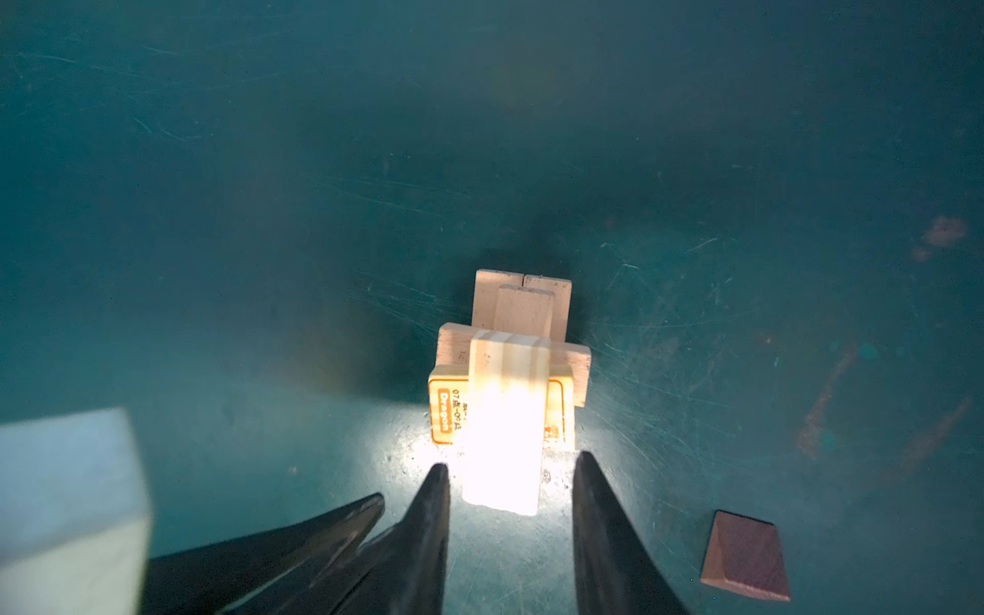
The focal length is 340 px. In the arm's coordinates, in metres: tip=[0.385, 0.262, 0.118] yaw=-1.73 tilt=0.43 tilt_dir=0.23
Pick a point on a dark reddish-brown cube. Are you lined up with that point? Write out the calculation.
Dark reddish-brown cube: at (743, 562)
Spot straight below the gripper: (504, 426)
Offset right in the image ≈ 0.111 m
Offset up in the image ≈ -0.086 m
Image right, in the arm's axes = (cos(yaw), sin(yaw)) = (cos(-1.73), sin(-1.73)) = (-0.159, -0.987)
Image up, in the arm's axes = (-sin(yaw), cos(yaw)) = (0.987, -0.159)
Move = offset right × image right + offset up × image up = 0.111 × (-0.159, -0.987) + (-0.086) × (0.987, -0.159) = (-0.103, -0.096) m
New position = tip + move = (0.385, 0.262) + (-0.103, -0.096) = (0.282, 0.166) m
Length of the move = √((-0.103)² + (-0.096)²) = 0.141 m
Lined up (within 0.02 m)? 0.141 ≥ 0.02, so no
